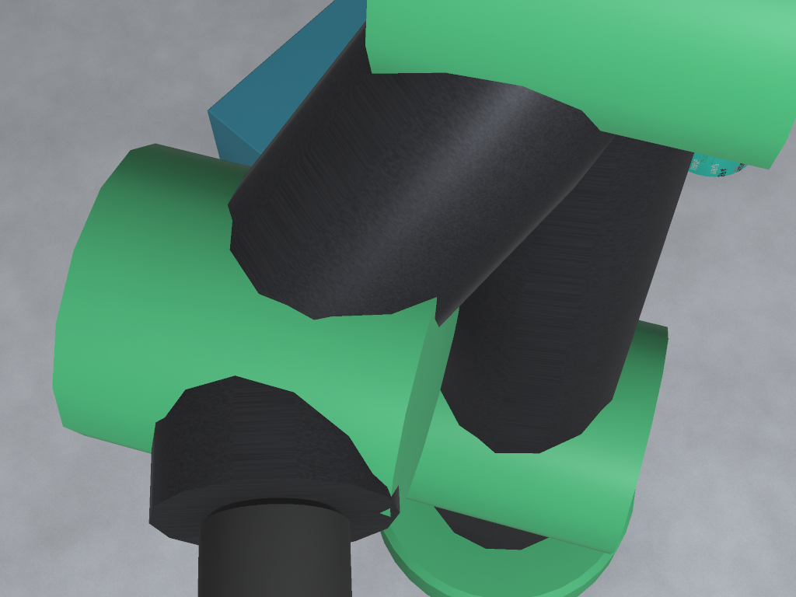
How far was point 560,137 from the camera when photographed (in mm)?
389

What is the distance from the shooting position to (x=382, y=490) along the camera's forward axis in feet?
1.44

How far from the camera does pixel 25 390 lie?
0.80 metres

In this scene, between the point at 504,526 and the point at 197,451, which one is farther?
the point at 504,526

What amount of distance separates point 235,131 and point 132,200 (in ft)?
1.18

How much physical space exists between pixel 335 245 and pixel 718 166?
0.47 meters

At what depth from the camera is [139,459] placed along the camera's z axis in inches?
30.64

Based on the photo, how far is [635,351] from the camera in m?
0.60

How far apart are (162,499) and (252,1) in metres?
0.55

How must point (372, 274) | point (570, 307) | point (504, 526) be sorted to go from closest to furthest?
point (372, 274) → point (570, 307) → point (504, 526)

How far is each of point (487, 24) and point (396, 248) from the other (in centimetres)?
8.1

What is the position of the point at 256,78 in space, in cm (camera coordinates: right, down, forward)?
(-8.5, -13.3, 81.7)

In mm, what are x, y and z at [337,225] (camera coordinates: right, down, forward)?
(-18, -22, 414)

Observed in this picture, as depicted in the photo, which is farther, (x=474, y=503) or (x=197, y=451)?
(x=474, y=503)

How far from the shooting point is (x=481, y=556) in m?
0.72

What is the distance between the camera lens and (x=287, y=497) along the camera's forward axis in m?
0.44

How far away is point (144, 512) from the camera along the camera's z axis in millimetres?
765

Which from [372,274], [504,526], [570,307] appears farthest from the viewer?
[504,526]

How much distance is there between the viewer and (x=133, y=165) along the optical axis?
0.46m

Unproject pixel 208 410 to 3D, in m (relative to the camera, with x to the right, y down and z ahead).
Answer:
(-0.061, 0.036, 0.433)

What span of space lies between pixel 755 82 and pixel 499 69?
0.07 metres

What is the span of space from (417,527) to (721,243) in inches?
10.56
